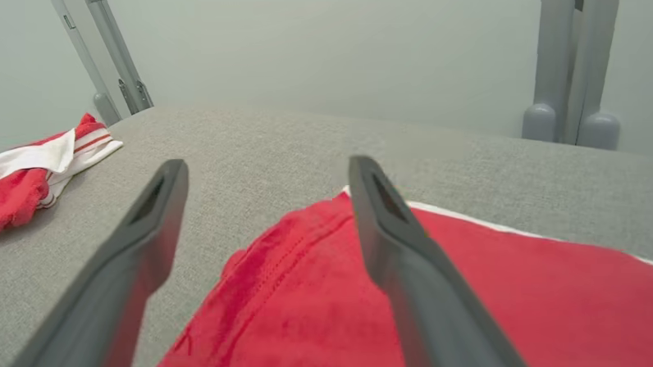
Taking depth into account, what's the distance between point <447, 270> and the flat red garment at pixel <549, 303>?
My estimate is 10.0 cm.
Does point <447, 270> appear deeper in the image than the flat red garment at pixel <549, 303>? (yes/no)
No.
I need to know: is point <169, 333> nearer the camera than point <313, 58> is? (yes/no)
Yes.
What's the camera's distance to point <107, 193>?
36.8 cm.
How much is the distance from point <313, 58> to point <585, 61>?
About 40.1 cm apart.
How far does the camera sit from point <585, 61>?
Its depth is about 53.9 cm.
